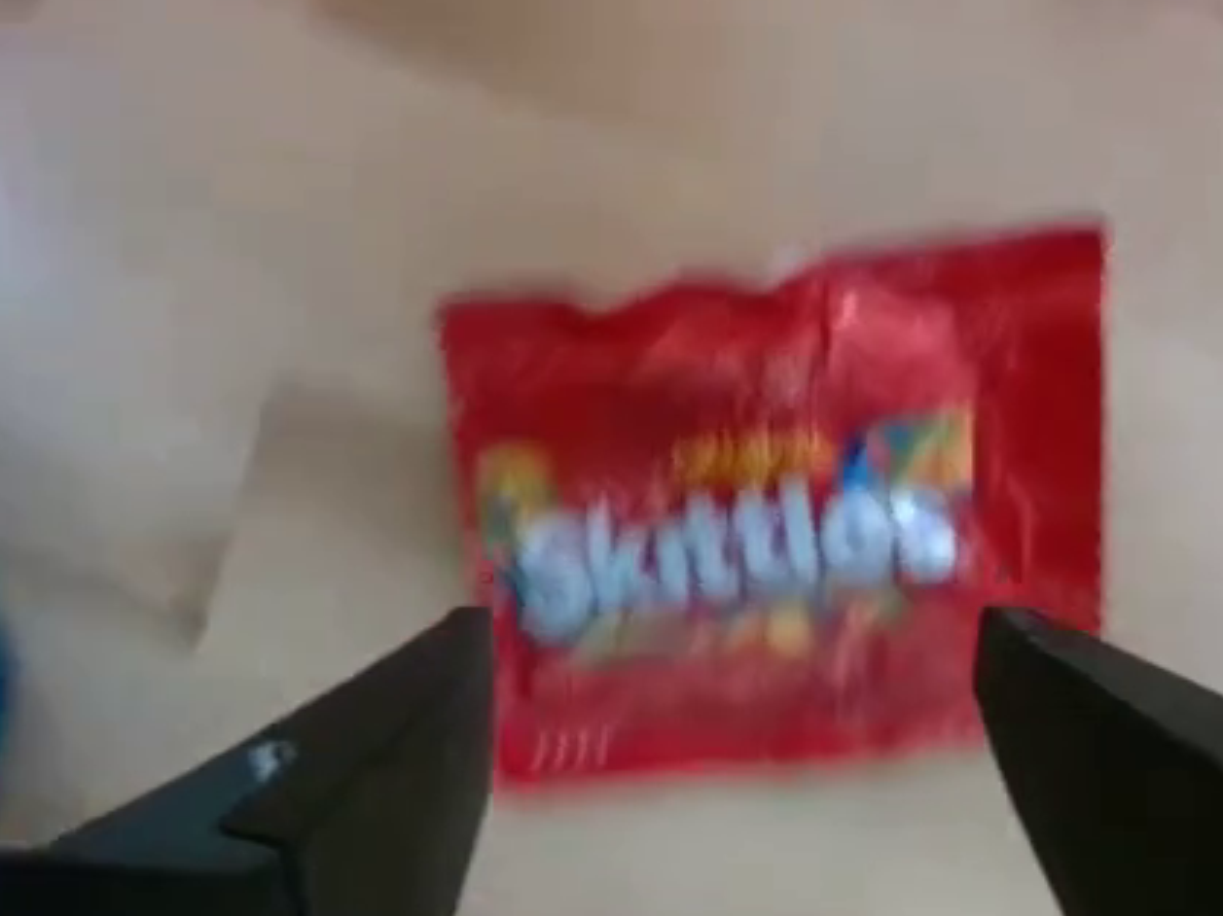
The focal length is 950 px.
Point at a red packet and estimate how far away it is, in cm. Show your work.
Location: (780, 468)
Endpoints: (475, 551), (1101, 476)
Span in the image = √((1101 - 475)² + (551 - 476)²) = 630 px
Physical span ≈ 8.6 cm
Depth = focal length · physical span / span in the image = 950 · 8.6 / 630 = 13.0 cm
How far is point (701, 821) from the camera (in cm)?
14.8
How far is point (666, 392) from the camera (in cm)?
12.7
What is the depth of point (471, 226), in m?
0.133
